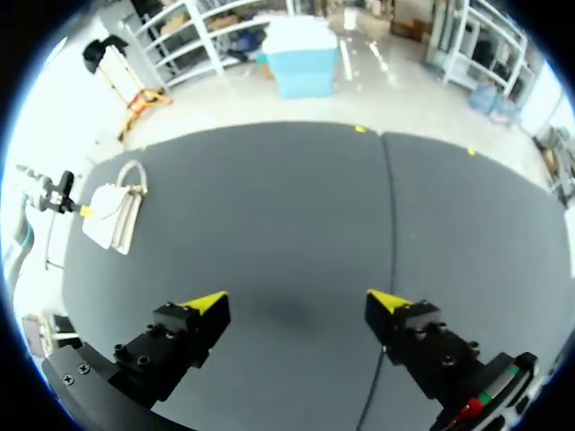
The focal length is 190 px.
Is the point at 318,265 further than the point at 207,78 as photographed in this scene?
No

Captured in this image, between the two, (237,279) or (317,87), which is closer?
(237,279)

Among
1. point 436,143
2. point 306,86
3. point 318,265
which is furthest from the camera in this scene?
point 306,86

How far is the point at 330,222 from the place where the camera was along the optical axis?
9.97 inches

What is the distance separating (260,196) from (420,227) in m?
0.243

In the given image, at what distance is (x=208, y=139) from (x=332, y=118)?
4.300 feet

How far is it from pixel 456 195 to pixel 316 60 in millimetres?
1451

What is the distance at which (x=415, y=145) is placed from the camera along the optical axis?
0.280 metres

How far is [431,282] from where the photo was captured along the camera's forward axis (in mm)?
204

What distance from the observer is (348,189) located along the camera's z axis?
267 mm

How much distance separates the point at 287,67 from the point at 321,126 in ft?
4.395

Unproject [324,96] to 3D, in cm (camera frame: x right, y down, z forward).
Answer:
(26.1, -114.6, 143.9)

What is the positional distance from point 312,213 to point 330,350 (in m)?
0.185

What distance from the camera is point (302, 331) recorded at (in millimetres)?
209

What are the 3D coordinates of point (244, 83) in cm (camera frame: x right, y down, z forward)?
(-60.3, -165.5, 175.0)

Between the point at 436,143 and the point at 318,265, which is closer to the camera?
the point at 318,265

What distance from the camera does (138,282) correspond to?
25.8 centimetres

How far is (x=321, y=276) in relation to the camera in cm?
23.1

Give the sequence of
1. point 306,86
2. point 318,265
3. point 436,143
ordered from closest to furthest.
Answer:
point 318,265, point 436,143, point 306,86

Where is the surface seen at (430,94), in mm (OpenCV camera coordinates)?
(1616, -1540, 1456)

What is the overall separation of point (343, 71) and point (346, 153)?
2.215 metres

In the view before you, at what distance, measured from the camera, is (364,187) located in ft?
0.867

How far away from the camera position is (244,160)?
0.311m
